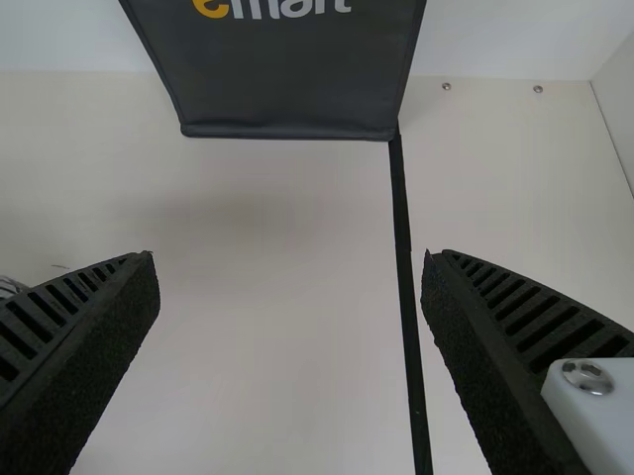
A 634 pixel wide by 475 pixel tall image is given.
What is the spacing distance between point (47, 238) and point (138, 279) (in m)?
0.469

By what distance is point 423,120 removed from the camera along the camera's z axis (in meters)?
0.559

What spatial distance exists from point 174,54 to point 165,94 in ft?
0.532

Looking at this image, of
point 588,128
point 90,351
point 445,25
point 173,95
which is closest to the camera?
point 90,351

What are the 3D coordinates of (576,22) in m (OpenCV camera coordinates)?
(0.346, -0.288, 0.515)

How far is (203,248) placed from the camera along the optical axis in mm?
470

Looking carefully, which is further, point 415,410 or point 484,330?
point 415,410

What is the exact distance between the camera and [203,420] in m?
0.391

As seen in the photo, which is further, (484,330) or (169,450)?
(169,450)

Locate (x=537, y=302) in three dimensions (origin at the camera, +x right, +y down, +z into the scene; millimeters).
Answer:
(48, 14, 84)

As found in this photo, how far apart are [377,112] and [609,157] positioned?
13.09 inches

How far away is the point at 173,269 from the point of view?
459 millimetres

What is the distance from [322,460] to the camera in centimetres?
37.8

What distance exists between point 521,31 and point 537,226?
272 millimetres

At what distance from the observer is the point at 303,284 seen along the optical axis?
453 millimetres

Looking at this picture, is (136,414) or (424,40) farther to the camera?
(424,40)

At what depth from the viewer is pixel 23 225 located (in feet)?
1.581

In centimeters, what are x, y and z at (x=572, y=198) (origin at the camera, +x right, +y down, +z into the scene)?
(33.4, -5.1, 50.7)

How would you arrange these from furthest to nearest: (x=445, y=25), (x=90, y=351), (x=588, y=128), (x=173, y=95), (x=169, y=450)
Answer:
(x=588, y=128)
(x=445, y=25)
(x=173, y=95)
(x=169, y=450)
(x=90, y=351)

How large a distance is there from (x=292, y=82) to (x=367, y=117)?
0.110 m

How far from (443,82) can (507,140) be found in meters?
0.133

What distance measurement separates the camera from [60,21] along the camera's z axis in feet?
1.714

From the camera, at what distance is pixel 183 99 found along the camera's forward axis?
1.612 ft
